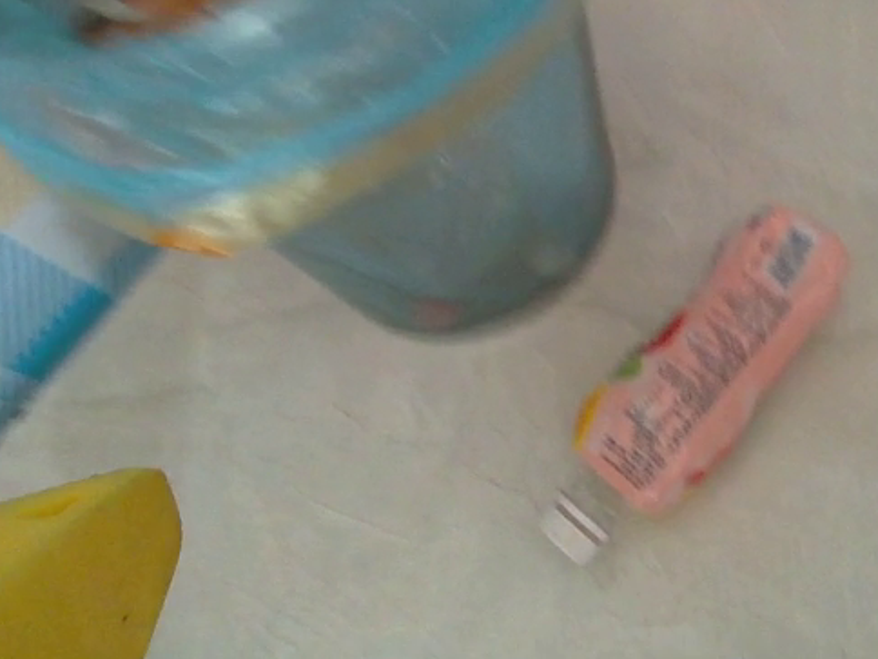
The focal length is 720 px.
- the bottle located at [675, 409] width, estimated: 6.3 centimeters
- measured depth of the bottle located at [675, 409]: 33.9 centimeters
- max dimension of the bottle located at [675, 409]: 21.1 centimeters
